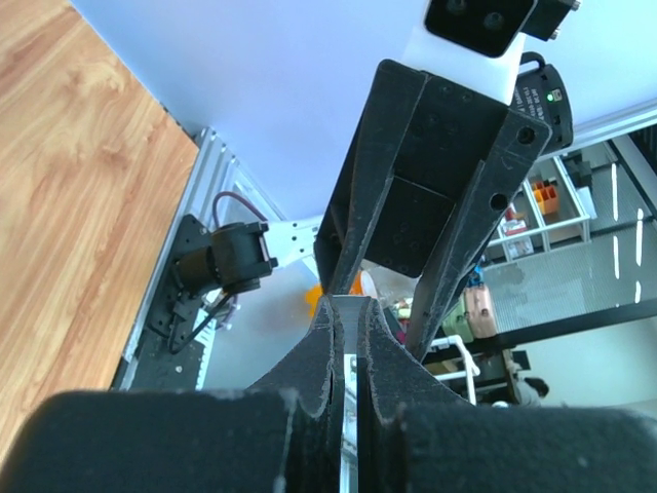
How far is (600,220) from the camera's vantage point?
3979 millimetres

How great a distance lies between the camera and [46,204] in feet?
1.621

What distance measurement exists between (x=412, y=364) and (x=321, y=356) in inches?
0.72

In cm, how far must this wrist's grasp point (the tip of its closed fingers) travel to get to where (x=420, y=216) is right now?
9.2

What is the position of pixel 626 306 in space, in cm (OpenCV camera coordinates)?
(255.8, 51.5, 362.1)

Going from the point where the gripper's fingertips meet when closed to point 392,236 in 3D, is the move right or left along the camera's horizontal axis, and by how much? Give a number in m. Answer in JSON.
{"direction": "right", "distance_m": 0.026}

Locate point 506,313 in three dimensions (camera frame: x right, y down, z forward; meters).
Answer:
(1.635, 0.616, 3.960)

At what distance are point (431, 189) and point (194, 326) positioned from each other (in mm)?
496

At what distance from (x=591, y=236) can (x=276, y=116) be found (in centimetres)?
405.4

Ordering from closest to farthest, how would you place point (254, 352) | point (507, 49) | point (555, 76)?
point (507, 49)
point (555, 76)
point (254, 352)

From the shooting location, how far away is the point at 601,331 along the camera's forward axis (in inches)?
144.03

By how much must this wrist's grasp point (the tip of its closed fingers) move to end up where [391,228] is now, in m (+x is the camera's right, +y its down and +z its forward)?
(0.026, -0.028, 0.082)

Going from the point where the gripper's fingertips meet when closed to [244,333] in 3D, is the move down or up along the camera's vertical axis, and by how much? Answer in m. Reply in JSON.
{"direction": "down", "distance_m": 0.125}

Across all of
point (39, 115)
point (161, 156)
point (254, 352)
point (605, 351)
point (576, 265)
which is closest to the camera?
point (39, 115)

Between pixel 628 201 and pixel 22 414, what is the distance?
4722mm

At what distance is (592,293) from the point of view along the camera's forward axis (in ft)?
12.384

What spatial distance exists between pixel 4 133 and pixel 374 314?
1.691 ft

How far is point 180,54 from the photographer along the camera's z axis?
2.375 ft

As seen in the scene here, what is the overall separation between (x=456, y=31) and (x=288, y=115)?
0.627 meters

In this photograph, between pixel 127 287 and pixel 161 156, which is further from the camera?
pixel 161 156

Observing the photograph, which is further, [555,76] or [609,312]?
[609,312]

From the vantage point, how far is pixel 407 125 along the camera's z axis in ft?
0.641

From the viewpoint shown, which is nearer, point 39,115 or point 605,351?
point 39,115

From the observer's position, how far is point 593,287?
379.1cm

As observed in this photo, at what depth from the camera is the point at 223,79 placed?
75.5cm

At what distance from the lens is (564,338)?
373.4 cm

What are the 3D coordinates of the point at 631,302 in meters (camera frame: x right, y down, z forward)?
(2.617, 0.482, 3.639)
